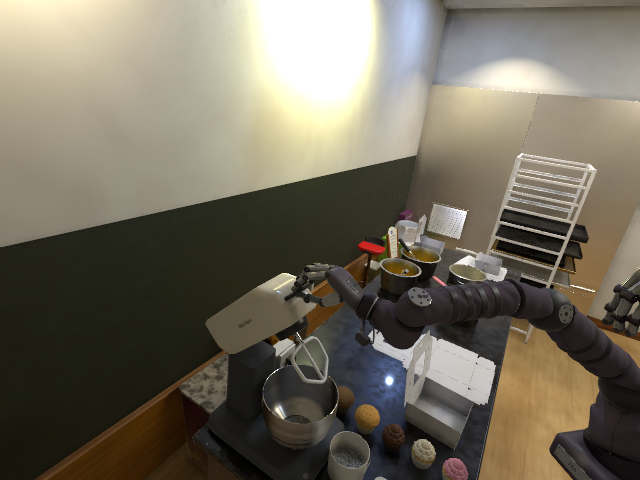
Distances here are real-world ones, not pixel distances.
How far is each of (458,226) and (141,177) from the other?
3.265m

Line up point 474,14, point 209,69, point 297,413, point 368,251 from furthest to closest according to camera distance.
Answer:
point 474,14
point 368,251
point 209,69
point 297,413

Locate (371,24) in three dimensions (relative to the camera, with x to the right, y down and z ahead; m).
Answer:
(0.323, -1.350, 2.201)

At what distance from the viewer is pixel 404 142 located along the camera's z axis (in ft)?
10.951

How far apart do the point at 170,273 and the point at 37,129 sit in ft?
2.208

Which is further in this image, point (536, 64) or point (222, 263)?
point (536, 64)

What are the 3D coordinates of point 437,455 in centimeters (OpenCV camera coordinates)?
(33.6, 61.7, 100.6)

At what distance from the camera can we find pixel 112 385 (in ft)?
4.415

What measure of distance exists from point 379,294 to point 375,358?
50.2 centimetres

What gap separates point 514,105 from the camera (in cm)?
318.2

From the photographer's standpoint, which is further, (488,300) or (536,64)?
(536,64)

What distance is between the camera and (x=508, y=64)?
3146 mm

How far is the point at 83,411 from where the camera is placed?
4.176 feet

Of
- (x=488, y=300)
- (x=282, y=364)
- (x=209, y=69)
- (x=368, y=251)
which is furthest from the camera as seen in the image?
(x=368, y=251)

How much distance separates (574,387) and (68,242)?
123.31 inches

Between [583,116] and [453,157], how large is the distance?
42.37 inches

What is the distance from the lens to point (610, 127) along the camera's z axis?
287.3 centimetres

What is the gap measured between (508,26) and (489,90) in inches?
20.55

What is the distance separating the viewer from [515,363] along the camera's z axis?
268.0 cm

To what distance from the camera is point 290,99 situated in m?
1.751

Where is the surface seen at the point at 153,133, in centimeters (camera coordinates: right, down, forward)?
(-56.7, -36.3, 119.6)

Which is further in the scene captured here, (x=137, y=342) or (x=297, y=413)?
(x=137, y=342)

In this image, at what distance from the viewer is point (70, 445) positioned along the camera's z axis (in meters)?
1.268
